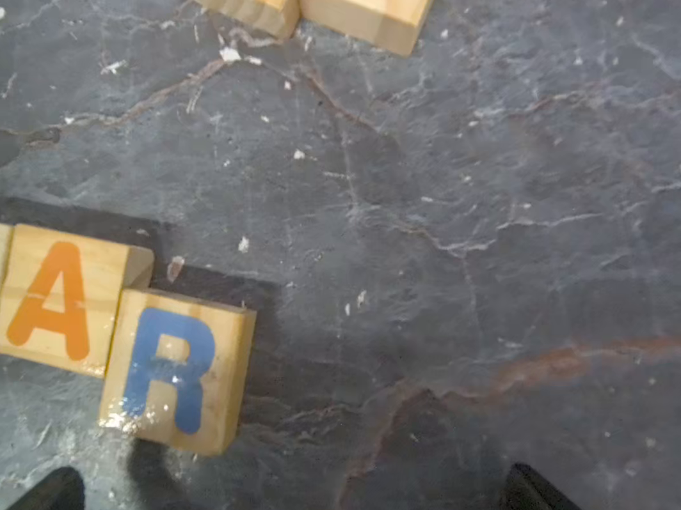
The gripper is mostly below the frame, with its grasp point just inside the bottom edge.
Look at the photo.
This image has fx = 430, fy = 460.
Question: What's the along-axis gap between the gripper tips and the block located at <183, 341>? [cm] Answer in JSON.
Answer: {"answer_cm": 1.3}

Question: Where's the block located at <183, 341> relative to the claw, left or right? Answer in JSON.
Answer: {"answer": "left"}

